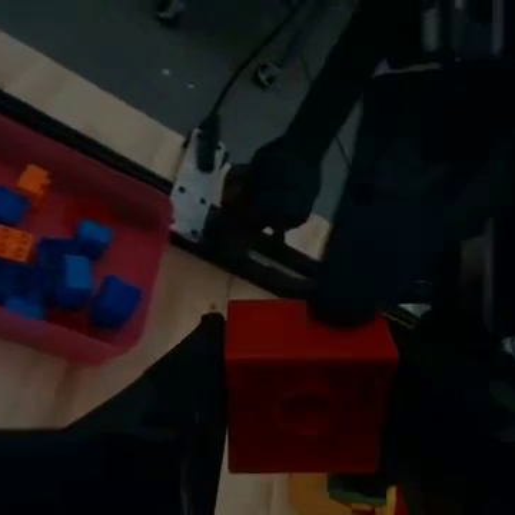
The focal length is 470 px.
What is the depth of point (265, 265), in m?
0.597
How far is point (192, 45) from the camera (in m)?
2.353
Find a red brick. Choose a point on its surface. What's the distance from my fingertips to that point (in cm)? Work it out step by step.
Where the fingertips would meet: pixel (306, 342), depth ≈ 11.0 cm
Red brick: pixel (306, 385), depth ≈ 8.7 cm
Ahead = object depth − fingertip depth = 8.7 − 11.0 = -2.3 cm
Right of the fingertips ≈ -0.2 cm
Down from the fingertips ≈ 0.4 cm
Straight-line distance = √(ahead² + right² + down²) = √((-2.3)² + (-0.2)² + 0.4²) = 2.3 cm
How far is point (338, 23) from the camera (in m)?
3.291
